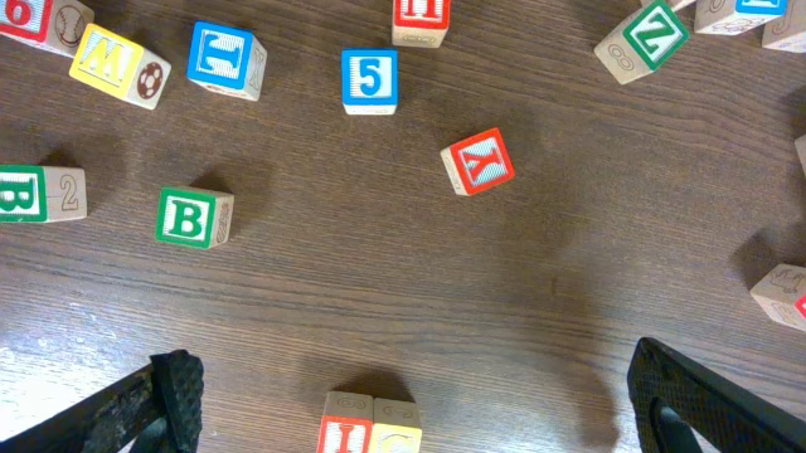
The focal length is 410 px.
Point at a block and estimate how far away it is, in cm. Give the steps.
Position in the image: (477, 161)
Endpoints: (467, 137), (488, 188)
Span in the image = √((488 - 467)² + (188 - 137)²) = 55 px
Physical span ≈ 3.1 cm
Distance from the camera = focal length · physical span / span in the image = 410 · 3.1 / 55 = 23.1 cm
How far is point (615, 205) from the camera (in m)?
0.27
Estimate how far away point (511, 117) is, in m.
0.26
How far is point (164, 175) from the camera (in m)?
0.25
